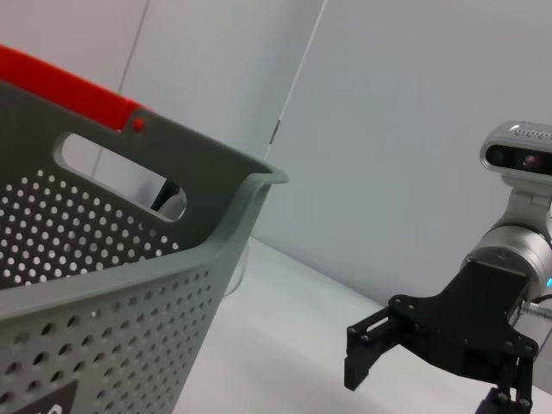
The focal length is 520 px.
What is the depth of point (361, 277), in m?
0.84
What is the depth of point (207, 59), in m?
0.64
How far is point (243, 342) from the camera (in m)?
0.51
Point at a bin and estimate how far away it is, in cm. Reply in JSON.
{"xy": [104, 285], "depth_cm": 16.5}
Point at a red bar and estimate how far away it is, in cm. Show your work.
Location: (60, 86)
Edge pixels: (58, 103), (72, 73)
Span in the image = sqrt((72 - 58)^2 + (103 - 73)^2) = 33 px
Actual span ≈ 2.3 cm
Depth = focal length * actual span / span in the image = 520 * 2.3 / 33 = 36.2 cm
